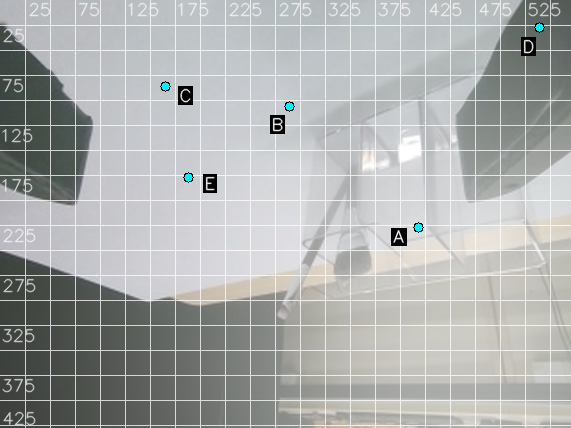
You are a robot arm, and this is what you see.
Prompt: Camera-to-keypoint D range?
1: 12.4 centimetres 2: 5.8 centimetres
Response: 2

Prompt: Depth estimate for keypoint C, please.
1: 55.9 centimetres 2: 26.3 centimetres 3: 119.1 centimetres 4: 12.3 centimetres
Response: 2

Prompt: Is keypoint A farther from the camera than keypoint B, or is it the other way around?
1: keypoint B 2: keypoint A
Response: 1

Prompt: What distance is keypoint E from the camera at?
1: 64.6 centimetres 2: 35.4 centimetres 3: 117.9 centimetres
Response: 2

